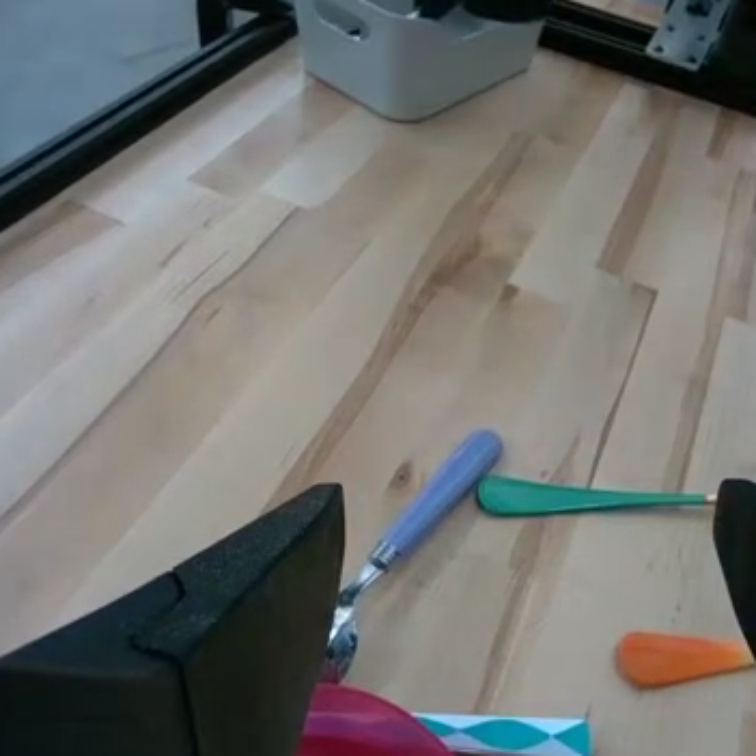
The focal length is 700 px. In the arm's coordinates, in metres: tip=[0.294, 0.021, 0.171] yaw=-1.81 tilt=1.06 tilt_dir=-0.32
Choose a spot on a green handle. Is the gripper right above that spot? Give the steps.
Green handle: pixel (509, 496)
Where the gripper would land: (438, 748)
Error right in the image ≈ 0.033 m
Error up in the image ≈ 0.117 m
Image right, in the arm's axes = (cos(yaw), sin(yaw)) = (cos(-1.81), sin(-1.81)) = (-0.237, -0.972)
Image up, in the arm's axes = (-sin(yaw), cos(yaw)) = (0.972, -0.237)
Move = error right × image right + error up × image up = 0.033 × (-0.237, -0.972) + 0.117 × (0.972, -0.237) = (0.106, -0.060) m
Goal = tip + move = (0.294, 0.021) + (0.106, -0.060) = (0.400, -0.039) m
Distance to move = √(0.106² + (-0.060)²) = 0.122 m
Lined up (within 0.02 m)? 0.122 ≥ 0.02, so no
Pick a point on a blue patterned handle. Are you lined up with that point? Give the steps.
Blue patterned handle: pixel (474, 455)
Where the gripper would land: (438, 748)
Error right in the image ≈ 0.017 m
Error up in the image ≈ 0.136 m
Image right, in the arm's axes = (cos(yaw), sin(yaw)) = (cos(-1.81), sin(-1.81)) = (-0.237, -0.972)
Image up, in the arm's axes = (-sin(yaw), cos(yaw)) = (0.972, -0.237)
Move = error right × image right + error up × image up = 0.017 × (-0.237, -0.972) + 0.136 × (0.972, -0.237) = (0.128, -0.049) m
Goal = tip + move = (0.294, 0.021) + (0.128, -0.049) = (0.422, -0.028) m
Distance to move = √(0.128² + (-0.049)²) = 0.137 m
Lined up (within 0.02 m)? 0.137 ≥ 0.02, so no
